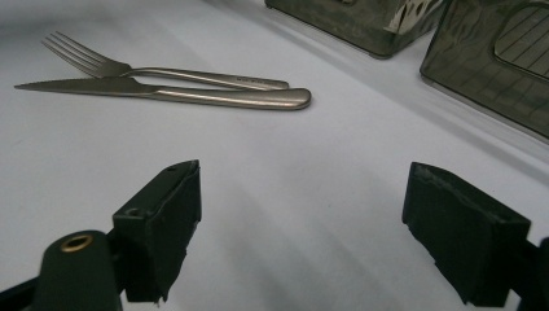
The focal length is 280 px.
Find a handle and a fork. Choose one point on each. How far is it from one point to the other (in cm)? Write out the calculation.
Handle: at (279, 100), depth ≈ 18.6 cm
Fork: at (101, 68), depth ≈ 22.7 cm
Offset across the image ≈ 14.8 cm
Depth offset = 22.7 - 18.6 = 4.1 cm
Straight-line distance = √(offset across the image² + depth offset²) = √(14.8² + 4.1²) = 15.4 cm
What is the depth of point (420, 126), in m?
0.170
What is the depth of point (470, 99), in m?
0.178
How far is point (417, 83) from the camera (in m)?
0.196
